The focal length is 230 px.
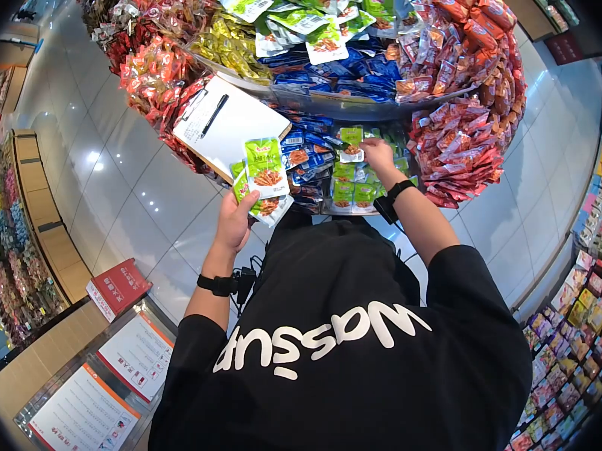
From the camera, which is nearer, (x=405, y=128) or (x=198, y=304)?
(x=198, y=304)

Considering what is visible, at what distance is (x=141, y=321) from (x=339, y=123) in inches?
77.18

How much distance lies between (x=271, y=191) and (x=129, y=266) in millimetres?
1838

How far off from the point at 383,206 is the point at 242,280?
1.119 ft

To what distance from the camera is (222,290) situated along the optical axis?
1.280ft

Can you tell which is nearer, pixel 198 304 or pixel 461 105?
pixel 198 304

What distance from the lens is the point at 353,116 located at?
585 mm

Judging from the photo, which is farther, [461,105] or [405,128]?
[405,128]

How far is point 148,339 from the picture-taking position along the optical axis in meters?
1.403

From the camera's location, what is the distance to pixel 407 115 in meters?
0.573

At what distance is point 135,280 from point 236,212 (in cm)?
174.3

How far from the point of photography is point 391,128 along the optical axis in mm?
621

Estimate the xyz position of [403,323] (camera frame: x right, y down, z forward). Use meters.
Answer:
(0.112, 0.106, 0.220)

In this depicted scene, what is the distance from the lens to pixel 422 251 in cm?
37.9

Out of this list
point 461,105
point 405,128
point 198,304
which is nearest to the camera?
point 198,304

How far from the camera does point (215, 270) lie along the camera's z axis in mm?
380

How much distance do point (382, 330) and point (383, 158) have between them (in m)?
0.399

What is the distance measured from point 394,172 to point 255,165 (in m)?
0.293

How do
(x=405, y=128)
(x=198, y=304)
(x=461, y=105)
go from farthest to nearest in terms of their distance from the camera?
(x=405, y=128)
(x=461, y=105)
(x=198, y=304)

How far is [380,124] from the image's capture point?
2.059 ft

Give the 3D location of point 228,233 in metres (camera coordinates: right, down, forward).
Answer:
(-0.121, 0.013, 0.377)

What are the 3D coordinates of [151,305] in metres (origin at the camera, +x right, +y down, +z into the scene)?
(-1.354, 0.734, 1.694)

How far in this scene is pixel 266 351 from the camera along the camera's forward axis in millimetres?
227
